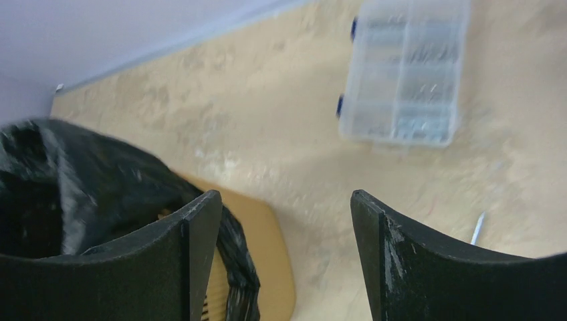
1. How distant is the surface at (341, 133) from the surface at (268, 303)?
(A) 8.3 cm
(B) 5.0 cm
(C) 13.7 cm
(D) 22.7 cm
(D)
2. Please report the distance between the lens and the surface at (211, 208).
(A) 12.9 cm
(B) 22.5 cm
(A)
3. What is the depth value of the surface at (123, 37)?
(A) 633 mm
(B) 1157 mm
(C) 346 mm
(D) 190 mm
(A)
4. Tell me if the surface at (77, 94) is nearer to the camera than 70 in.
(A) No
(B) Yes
(B)
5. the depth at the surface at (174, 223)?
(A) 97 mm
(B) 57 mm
(A)
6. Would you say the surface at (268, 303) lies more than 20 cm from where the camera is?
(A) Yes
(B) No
(A)
